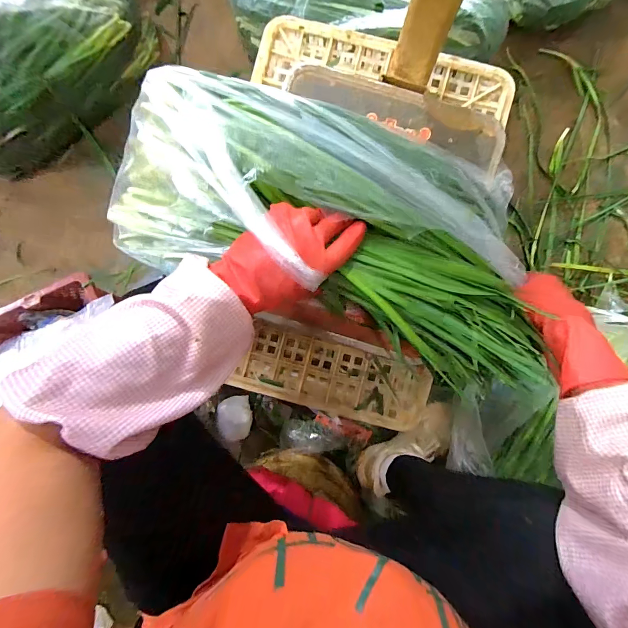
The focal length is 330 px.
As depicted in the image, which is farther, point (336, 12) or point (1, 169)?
point (1, 169)

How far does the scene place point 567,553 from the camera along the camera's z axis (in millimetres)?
271

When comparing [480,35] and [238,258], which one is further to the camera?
[480,35]

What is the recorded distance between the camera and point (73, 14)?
1.757ft

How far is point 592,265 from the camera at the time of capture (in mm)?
650

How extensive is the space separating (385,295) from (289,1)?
1.720 ft

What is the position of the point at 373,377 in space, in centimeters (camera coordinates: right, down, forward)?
(9.2, 9.9, 51.7)

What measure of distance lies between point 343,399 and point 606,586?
1.078 feet

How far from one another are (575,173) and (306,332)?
60.5 centimetres

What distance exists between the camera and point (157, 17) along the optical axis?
2.127 ft

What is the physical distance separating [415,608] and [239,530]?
224mm

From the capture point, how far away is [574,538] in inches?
10.96

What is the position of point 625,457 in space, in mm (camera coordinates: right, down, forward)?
(240, 110, 256)

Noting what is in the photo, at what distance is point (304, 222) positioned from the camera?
302 mm

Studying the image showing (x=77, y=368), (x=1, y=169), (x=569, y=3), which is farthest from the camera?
(x=1, y=169)

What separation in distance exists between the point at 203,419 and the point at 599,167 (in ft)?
2.969

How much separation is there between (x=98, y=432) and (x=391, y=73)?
1.757ft

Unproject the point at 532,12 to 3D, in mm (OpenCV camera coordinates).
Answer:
(385, -530, 586)

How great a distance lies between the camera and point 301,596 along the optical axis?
208 millimetres

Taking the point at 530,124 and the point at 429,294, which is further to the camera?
the point at 530,124

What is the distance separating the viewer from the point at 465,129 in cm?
41.2

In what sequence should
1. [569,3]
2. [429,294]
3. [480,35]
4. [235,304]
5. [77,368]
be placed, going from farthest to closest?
[569,3]
[480,35]
[429,294]
[235,304]
[77,368]

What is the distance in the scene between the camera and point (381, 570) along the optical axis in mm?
236
